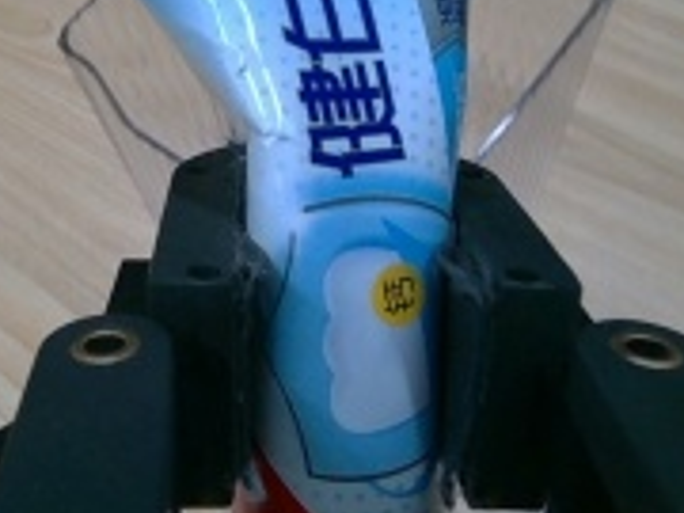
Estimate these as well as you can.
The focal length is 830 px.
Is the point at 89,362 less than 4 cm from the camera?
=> no
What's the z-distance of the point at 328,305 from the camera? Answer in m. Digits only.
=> 0.09
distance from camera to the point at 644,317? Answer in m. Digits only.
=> 0.27
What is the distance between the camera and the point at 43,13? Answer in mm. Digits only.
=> 358
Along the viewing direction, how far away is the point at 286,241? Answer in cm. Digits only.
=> 9
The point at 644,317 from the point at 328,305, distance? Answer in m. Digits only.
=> 0.21
